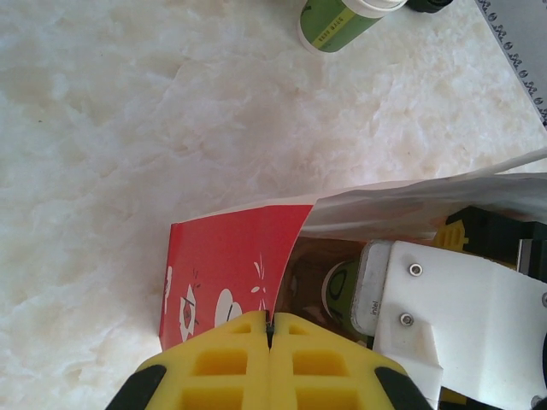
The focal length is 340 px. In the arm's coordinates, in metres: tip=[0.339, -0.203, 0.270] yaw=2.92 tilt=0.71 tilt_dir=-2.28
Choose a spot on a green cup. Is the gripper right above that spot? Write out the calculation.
Green cup: pixel (329, 23)
Spot straight below the gripper: (171, 279)
Gap right in the image: about 0.140 m
Gap up in the image: about 0.268 m
Image right, in the arm's axes = (cos(yaw), sin(yaw)) = (cos(2.92), sin(2.92)) = (-0.976, 0.220)
Image up, in the arm's axes = (-sin(yaw), cos(yaw)) = (-0.220, -0.976)
Move = gap right * image right + gap up * image up = 0.140 * (-0.976, 0.220) + 0.268 * (-0.220, -0.976) = (-0.196, -0.231) m
Goal = tip + move = (0.339, -0.203) + (-0.196, -0.231) = (0.143, -0.434) m
Length of the move = sqrt((-0.196)^2 + (-0.231)^2) = 0.303 m
Lined up (within 0.02 m)? 0.303 >= 0.02, so no
